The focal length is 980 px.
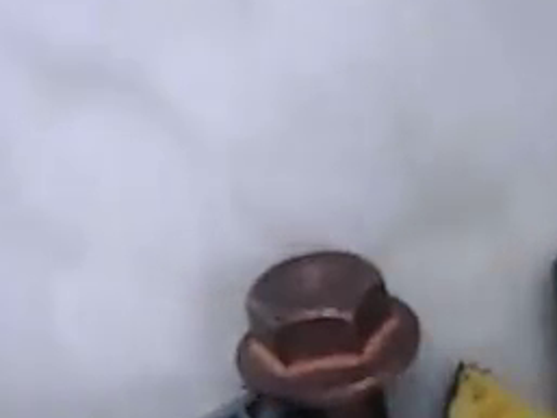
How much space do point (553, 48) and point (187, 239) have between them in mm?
48

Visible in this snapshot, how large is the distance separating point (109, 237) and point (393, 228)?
0.034 m

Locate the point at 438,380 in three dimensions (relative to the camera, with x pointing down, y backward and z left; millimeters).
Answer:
(22, -123, -20)

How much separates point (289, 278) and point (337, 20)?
0.093 ft

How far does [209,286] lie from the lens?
0.395 feet

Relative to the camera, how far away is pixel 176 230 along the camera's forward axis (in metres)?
0.118

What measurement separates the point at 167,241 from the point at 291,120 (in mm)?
22

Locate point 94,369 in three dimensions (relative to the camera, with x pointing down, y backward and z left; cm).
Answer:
(2.1, -12.7, 2.3)

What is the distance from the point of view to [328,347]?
102mm

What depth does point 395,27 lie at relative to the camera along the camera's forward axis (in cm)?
10.6

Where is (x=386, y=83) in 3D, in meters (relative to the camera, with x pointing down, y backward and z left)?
(-0.014, -0.108, -0.012)

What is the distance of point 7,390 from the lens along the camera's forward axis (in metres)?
0.129

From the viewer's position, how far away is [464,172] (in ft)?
0.365

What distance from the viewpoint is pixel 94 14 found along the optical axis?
0.110m

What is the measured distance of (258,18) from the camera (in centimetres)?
10.7

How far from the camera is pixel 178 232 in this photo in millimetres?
118

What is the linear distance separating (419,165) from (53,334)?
0.051 metres
